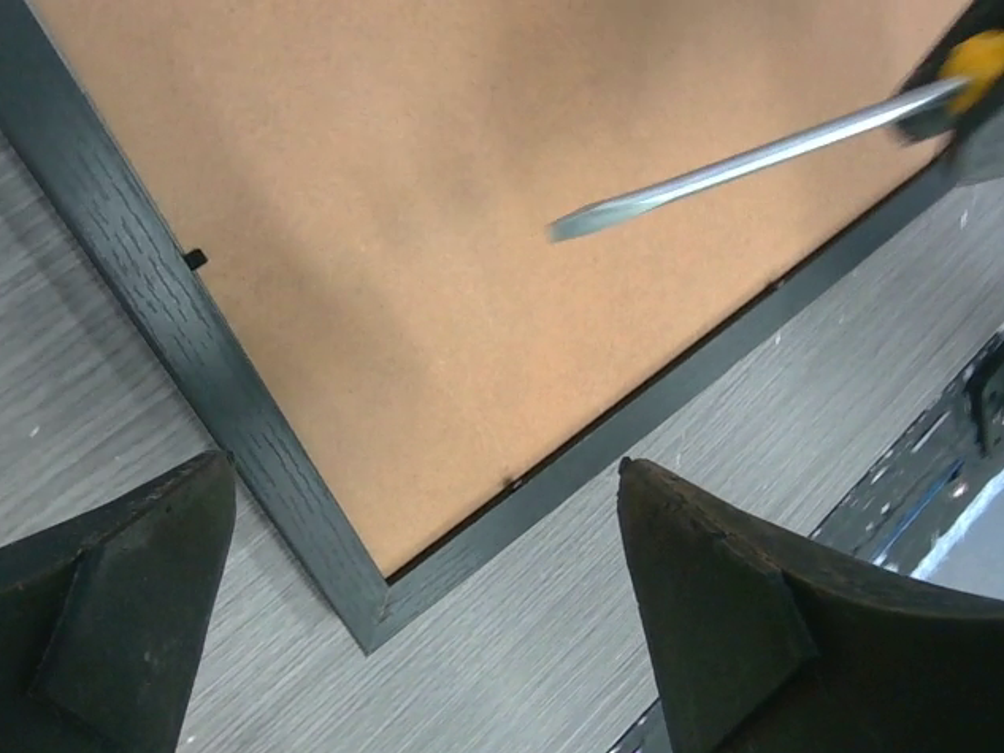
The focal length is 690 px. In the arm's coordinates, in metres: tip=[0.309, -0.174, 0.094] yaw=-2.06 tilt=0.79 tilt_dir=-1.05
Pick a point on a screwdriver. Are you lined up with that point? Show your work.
Screwdriver: at (981, 59)
Going straight down, the gripper lands at: (332, 407)
Offset right in the image ≈ 0.111 m
Offset up in the image ≈ 0.085 m
Image right, in the arm's axes = (cos(yaw), sin(yaw)) = (cos(-2.06), sin(-2.06)) = (-0.470, -0.883)
Image up, in the arm's axes = (-sin(yaw), cos(yaw)) = (0.883, -0.470)
Move = offset right * image right + offset up * image up = 0.111 * (-0.470, -0.883) + 0.085 * (0.883, -0.470) = (0.023, -0.138) m
Target = tip + move = (0.309, -0.174) + (0.023, -0.138) = (0.332, -0.312) m
Length of the move = sqrt(0.023^2 + (-0.138)^2) = 0.140 m
Lined up (within 0.02 m)? 0.140 >= 0.02, so no
